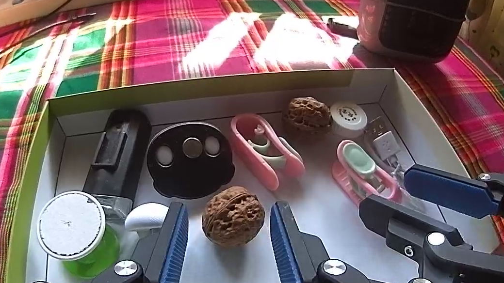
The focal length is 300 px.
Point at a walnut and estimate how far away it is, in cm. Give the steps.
Location: (234, 222)
Edges: (206, 235), (259, 200)
Size in pixels = √((259 − 206)² + (235 − 200)²) = 64 px
Actual size ≈ 3.0 cm
Depth = focal length × actual size ÷ size in pixels = 300 × 3.0 ÷ 64 = 14.1 cm
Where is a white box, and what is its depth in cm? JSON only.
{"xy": [413, 106], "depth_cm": 17.7}
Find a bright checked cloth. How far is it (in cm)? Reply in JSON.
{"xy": [180, 23], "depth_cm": 28.6}
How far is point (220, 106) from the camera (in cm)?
19.2
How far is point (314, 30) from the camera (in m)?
0.289
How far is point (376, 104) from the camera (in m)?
0.216
